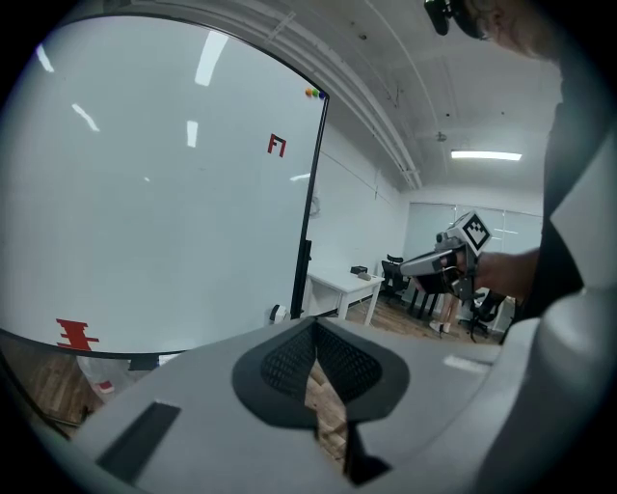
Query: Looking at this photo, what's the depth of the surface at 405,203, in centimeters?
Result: approximately 326.5 cm
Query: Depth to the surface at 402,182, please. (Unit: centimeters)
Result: approximately 331.0 cm
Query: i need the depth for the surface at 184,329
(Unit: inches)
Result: approximately 10.3 in
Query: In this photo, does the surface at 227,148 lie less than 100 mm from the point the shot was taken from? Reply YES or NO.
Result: NO
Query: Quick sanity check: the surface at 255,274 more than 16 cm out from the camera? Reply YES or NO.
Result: YES
